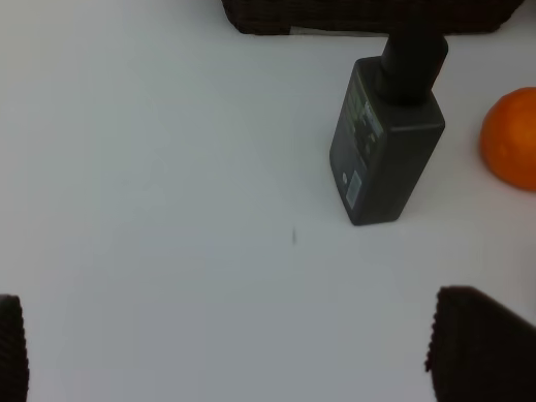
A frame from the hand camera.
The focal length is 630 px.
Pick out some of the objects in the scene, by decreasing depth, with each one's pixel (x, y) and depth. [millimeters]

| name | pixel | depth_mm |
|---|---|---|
| orange fruit | [508, 130] | 439 |
| black rectangular bottle | [390, 123] | 357 |

